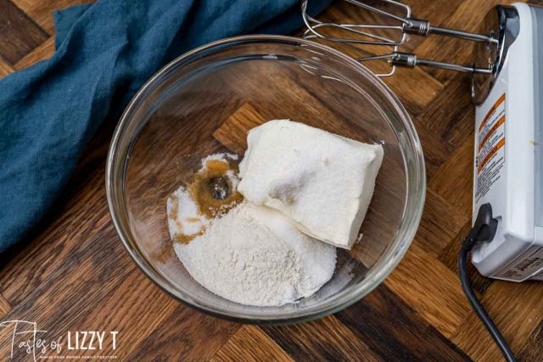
how long the warning label on mixer at [490, 148] in real life
1. 4.1 centimetres
2. 8.0 centimetres
3. 2.1 centimetres
4. 1.1 centimetres
2
how long the white flour mound in real life
1. 17.0 centimetres
2. 11.3 centimetres
2
camera to the warning label on mixer at [490, 148] distance pls
1. 24.5 centimetres
2. 62.7 centimetres
3. 100.4 centimetres
4. 39.2 centimetres
2
Before I pick it up, is the cream cheese block wider than 20 centimetres?
1. Yes
2. No
2
how wide the glass mixing bowl at [231, 112] is?
1. 4.8 centimetres
2. 10.5 centimetres
3. 23.1 centimetres
3
